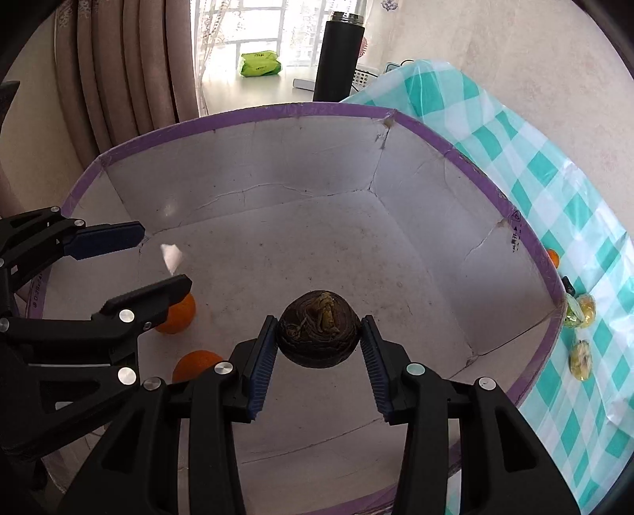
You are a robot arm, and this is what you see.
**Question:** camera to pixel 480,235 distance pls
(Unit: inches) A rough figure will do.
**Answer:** 7 in

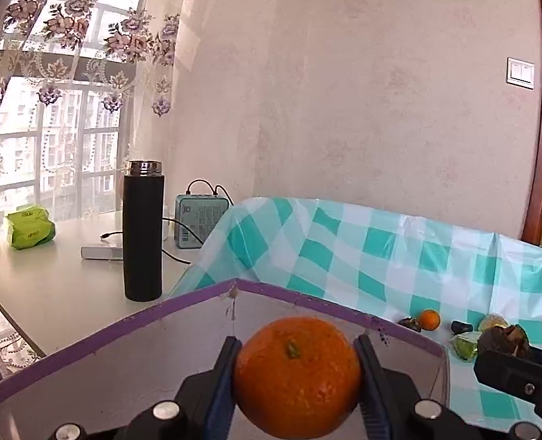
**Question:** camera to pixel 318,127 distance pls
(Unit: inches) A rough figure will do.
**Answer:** 44 in

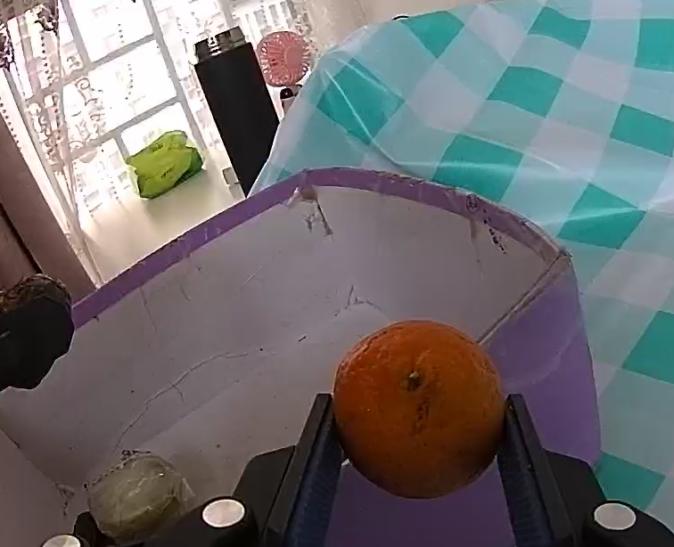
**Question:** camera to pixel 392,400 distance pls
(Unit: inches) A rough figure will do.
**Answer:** 4 in

